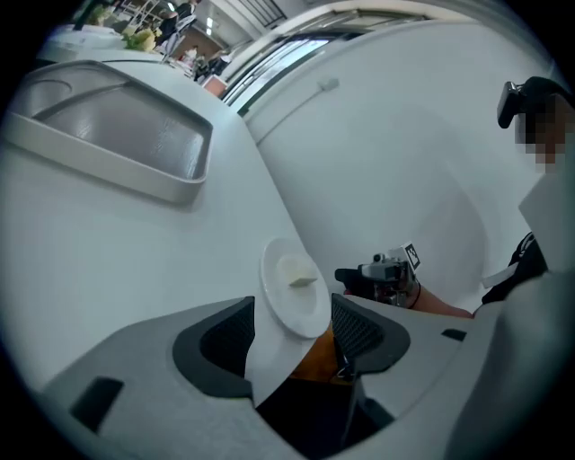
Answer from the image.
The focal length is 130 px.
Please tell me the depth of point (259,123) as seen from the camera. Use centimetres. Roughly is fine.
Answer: 70
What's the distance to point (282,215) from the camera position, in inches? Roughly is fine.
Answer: 15
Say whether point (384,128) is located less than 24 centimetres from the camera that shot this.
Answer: No.
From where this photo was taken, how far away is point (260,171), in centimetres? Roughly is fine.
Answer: 41
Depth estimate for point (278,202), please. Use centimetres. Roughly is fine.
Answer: 39
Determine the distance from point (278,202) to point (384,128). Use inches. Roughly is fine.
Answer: 19
